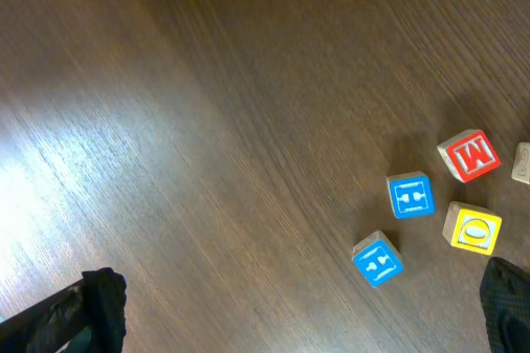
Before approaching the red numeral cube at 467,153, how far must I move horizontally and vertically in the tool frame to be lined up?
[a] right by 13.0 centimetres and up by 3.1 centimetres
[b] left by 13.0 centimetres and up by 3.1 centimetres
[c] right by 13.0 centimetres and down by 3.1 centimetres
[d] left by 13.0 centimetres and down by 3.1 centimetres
[c]

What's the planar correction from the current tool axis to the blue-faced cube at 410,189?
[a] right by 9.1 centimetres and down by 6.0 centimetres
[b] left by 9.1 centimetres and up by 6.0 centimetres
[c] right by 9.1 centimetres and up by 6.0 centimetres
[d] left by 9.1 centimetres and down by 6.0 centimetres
[a]

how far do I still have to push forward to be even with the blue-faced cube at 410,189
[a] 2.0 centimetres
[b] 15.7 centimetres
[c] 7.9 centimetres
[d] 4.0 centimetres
[b]

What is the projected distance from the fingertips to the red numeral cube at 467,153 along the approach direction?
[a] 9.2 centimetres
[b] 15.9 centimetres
[b]

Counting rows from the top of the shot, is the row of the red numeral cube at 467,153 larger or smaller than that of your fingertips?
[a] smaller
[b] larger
[a]

